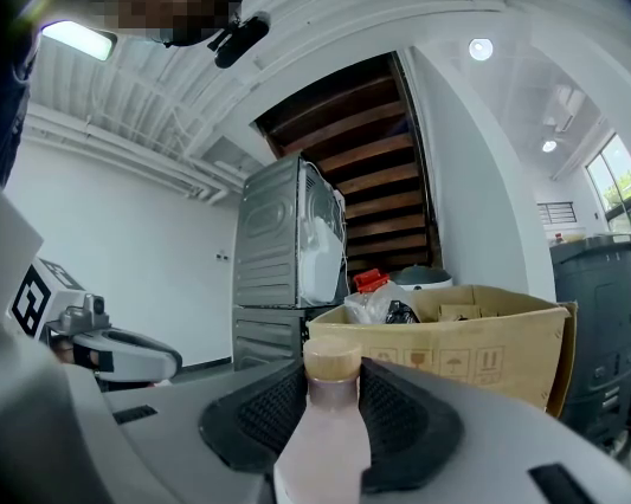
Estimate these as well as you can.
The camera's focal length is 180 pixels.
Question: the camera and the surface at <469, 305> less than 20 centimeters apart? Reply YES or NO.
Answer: NO

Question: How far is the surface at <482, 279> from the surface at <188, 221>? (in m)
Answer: 2.839 meters

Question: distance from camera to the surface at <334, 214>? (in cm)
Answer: 114.5 centimeters

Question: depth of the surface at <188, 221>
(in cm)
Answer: 205.0 centimeters

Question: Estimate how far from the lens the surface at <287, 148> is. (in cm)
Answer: 164.8 centimeters

